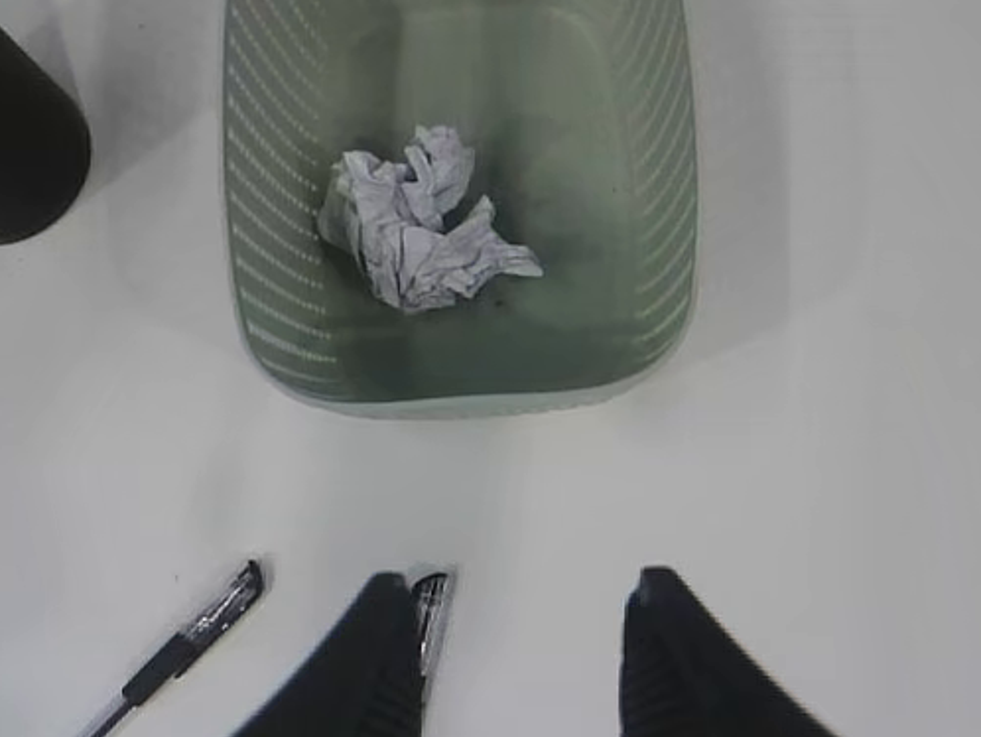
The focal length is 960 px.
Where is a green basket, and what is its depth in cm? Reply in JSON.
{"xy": [550, 60], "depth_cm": 41.3}
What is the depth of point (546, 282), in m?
0.394
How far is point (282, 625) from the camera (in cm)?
38.0
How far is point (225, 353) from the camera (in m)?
0.401
